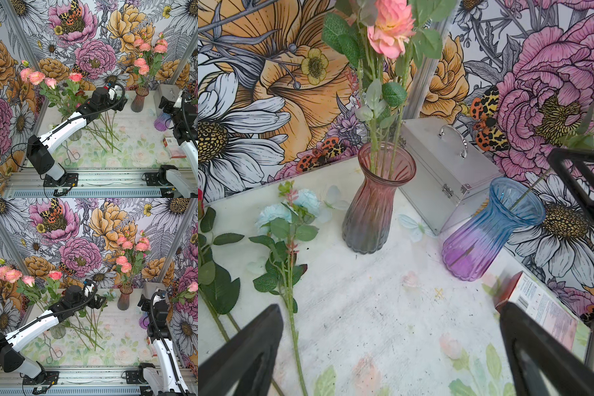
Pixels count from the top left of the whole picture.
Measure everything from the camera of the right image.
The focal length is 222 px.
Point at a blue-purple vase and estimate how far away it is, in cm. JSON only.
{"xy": [492, 233], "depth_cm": 41.6}
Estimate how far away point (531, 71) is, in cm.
50.6
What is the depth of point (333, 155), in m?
0.665
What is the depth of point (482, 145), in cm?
64.6
